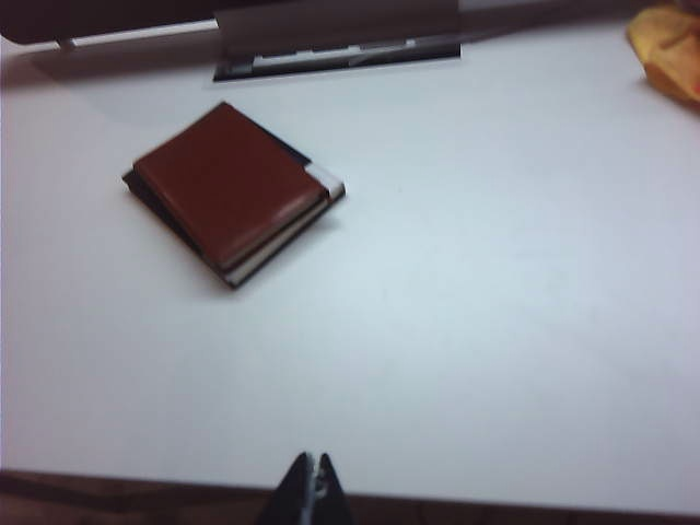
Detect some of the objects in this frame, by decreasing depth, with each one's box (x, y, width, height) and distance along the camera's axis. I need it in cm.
orange cloth: [628, 4, 72, 99], 61.7 cm
brown leather notebook: [124, 103, 221, 182], 56.9 cm

